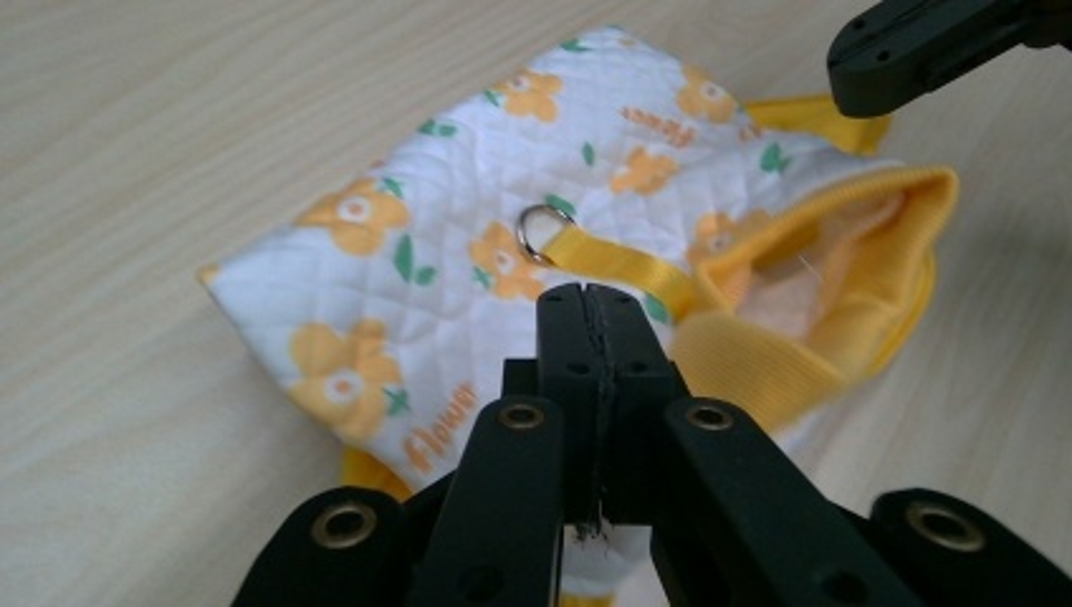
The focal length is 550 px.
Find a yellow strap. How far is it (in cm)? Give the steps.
Location: (582, 254)
Edge pixels: (553, 238), (692, 299)
Apparent size = √((692 − 553)² + (299 − 238)²) = 152 px
Actual size ≈ 5.1 cm
Distance = focal length × actual size ÷ apparent size = 550 × 5.1 ÷ 152 = 18.5 cm
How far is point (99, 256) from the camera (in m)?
0.166
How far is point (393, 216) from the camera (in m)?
0.160
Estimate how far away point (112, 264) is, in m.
0.166
